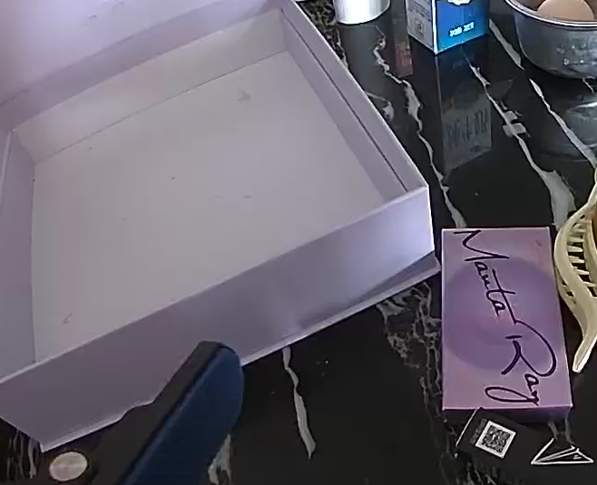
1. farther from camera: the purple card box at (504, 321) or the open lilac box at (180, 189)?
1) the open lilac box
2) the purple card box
1)
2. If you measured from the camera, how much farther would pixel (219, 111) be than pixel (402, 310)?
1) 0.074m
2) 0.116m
2)
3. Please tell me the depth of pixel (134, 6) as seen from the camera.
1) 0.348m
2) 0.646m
1)
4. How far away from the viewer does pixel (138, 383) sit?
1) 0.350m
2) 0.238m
2)
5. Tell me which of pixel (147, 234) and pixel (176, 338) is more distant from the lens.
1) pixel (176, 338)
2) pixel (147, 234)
2)
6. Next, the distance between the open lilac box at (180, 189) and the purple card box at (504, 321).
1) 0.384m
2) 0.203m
2)
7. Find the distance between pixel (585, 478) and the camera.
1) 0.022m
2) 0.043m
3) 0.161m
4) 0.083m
3)
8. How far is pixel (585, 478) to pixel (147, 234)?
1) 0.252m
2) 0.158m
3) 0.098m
1)
